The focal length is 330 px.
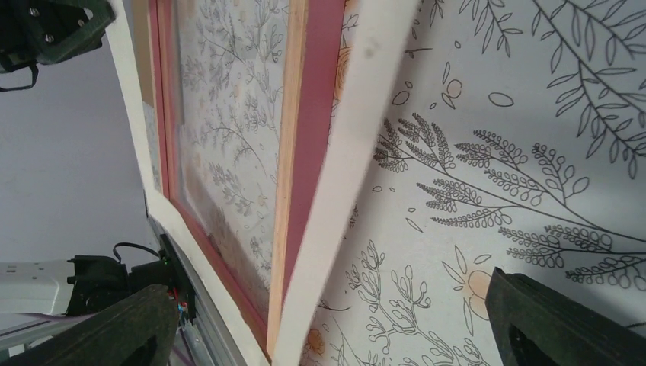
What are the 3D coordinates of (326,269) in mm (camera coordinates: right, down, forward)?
(1, 44, 171)

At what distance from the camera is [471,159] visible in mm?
108

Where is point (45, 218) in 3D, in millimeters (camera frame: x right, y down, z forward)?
(-585, 68, 678)

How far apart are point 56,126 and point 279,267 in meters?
0.689

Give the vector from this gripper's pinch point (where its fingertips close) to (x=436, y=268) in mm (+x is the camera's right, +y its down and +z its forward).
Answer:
(41, -2, 31)

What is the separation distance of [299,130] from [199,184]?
0.867ft

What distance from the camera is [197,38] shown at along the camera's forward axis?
31.9cm

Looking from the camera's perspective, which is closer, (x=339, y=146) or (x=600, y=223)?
(x=600, y=223)

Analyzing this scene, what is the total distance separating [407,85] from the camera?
125mm

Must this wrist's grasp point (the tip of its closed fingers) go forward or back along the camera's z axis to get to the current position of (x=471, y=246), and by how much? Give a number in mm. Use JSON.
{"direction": "forward", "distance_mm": 17}

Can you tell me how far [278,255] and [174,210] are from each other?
315 millimetres

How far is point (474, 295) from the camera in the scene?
0.376 feet

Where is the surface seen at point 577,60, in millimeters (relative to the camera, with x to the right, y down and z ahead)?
(64, -32, 82)

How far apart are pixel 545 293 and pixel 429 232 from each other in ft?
0.173

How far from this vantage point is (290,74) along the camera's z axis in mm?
153

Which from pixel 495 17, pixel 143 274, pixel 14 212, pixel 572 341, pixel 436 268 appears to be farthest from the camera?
pixel 14 212

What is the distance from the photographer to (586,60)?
80 millimetres

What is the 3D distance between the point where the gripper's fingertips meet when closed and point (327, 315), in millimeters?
109

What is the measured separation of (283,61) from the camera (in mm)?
196

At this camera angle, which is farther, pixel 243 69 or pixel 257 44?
pixel 243 69

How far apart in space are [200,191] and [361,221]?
0.928 feet

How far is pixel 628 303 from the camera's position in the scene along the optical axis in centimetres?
8.0

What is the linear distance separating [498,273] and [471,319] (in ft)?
0.115

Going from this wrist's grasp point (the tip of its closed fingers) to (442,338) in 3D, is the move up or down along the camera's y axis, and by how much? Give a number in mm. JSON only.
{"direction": "down", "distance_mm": 26}

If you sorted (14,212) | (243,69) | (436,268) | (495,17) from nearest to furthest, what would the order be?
(495,17) → (436,268) → (243,69) → (14,212)

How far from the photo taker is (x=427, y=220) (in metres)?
0.126

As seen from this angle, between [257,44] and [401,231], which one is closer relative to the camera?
[401,231]
